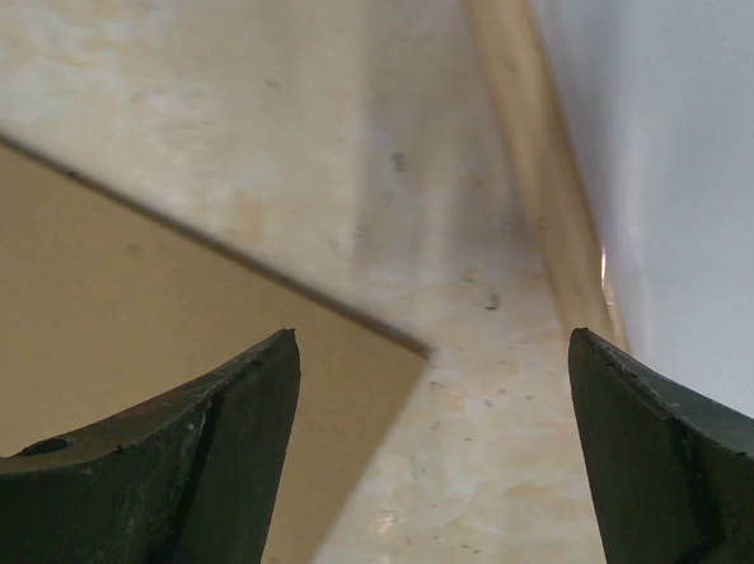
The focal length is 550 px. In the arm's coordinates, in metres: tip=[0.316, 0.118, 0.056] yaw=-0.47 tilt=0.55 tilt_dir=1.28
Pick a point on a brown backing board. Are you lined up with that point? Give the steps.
Brown backing board: pixel (78, 309)
Spot straight below the gripper: (447, 285)
Error right in the picture ≈ -0.139 m
Error up in the picture ≈ -0.017 m
Picture right, in the arm's axes = (cos(yaw), sin(yaw)) = (cos(-0.47), sin(-0.47)) = (0.892, -0.453)
Picture up, in the arm's axes = (-sin(yaw), cos(yaw)) = (0.453, 0.892)
Move = error right * picture right + error up * picture up = -0.139 * (0.892, -0.453) + (-0.017) * (0.453, 0.892) = (-0.132, 0.048) m
Target = tip + move = (0.316, 0.118) + (-0.132, 0.048) = (0.184, 0.166) m
Distance to move = sqrt((-0.132)^2 + 0.048^2) = 0.140 m
Lined up (within 0.02 m)? 0.140 >= 0.02, so no
